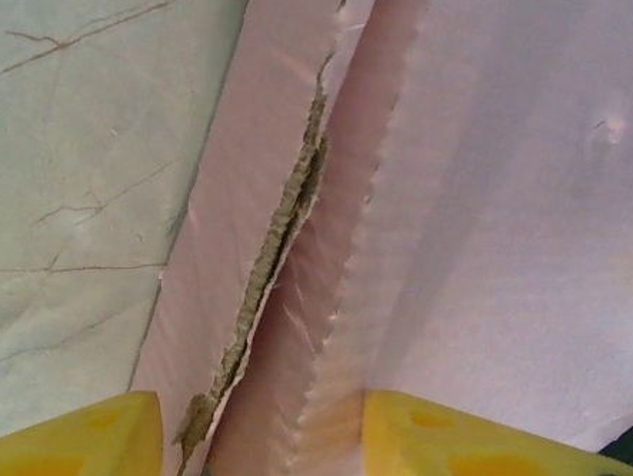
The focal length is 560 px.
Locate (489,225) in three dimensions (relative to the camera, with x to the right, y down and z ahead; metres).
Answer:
(0.032, -0.003, 0.108)

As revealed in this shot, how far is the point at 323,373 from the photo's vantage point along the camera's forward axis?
0.086 meters

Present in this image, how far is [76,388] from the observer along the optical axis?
11.2 cm

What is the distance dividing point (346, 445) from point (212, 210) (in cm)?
4.5

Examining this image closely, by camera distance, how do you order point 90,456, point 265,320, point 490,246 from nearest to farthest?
point 90,456
point 265,320
point 490,246

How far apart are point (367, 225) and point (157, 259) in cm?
4.8

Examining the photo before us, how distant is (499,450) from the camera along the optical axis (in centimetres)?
7.5

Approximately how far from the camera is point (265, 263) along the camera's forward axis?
0.266 ft

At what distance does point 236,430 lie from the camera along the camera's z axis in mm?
95

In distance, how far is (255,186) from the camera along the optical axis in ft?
0.269

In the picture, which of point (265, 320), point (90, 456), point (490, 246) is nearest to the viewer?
point (90, 456)

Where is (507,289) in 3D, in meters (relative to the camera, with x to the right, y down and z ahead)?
(0.041, 0.011, 0.126)

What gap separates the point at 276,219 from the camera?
78mm

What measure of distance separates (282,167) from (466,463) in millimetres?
45

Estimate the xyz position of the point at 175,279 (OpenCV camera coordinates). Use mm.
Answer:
(-27, 8, 104)

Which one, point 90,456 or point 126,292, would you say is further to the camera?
point 126,292

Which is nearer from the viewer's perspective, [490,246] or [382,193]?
[382,193]

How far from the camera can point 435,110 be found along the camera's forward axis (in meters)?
0.082

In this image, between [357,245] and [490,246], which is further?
[490,246]

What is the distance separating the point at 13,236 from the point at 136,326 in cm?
3.3

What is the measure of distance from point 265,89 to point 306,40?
1.1 centimetres

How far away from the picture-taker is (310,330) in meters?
0.085

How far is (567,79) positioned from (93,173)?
0.087 metres
